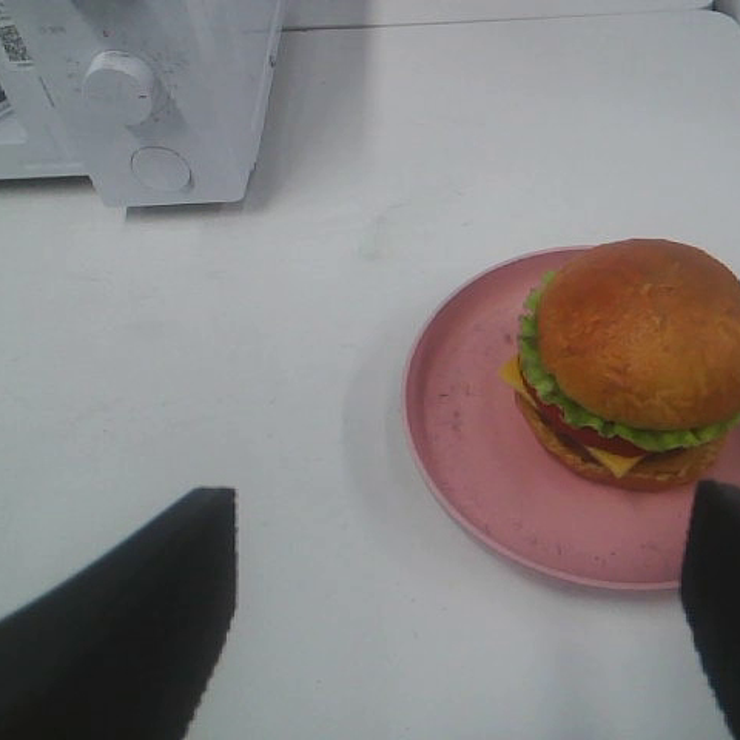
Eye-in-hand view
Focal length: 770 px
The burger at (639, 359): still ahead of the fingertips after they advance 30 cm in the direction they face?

No

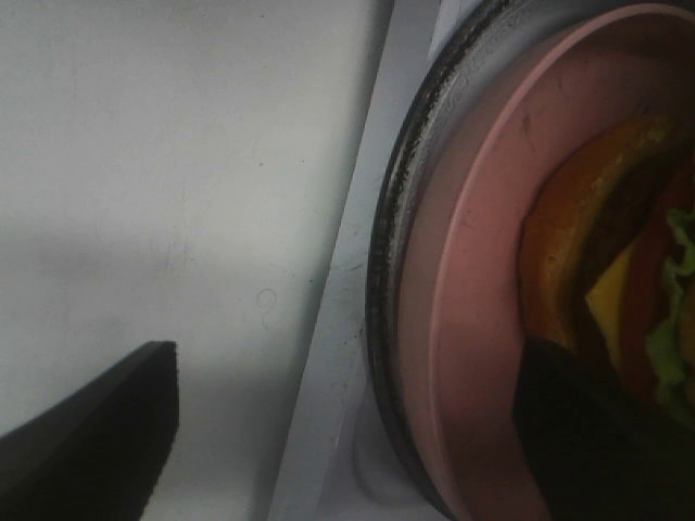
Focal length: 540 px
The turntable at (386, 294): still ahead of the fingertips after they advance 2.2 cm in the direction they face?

Yes

